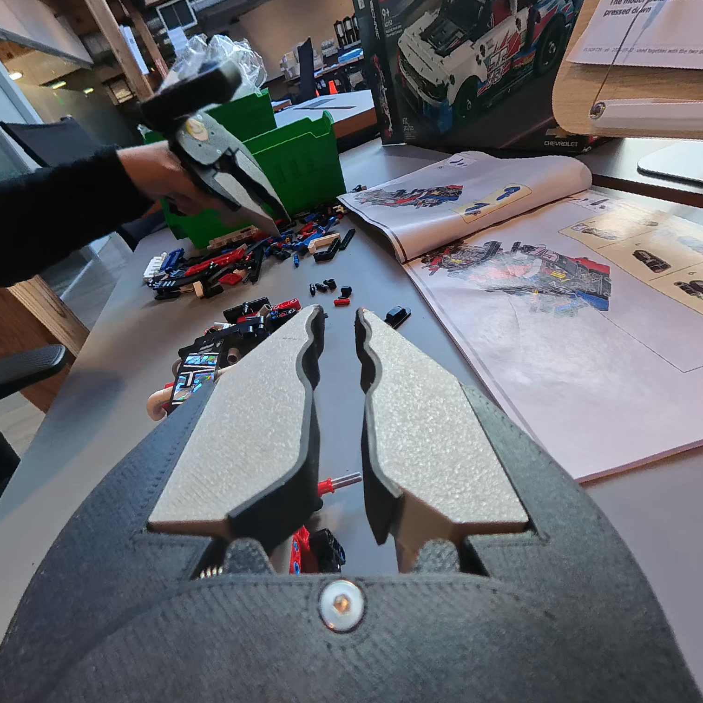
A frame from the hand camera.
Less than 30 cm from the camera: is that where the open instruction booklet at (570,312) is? yep
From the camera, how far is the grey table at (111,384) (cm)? 35.8 cm
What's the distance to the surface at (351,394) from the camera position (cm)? 25.2 cm
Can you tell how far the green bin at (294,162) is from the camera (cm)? 54.5 cm
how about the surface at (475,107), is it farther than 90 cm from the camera nope
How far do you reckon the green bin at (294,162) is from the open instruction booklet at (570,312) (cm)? 45.2 cm
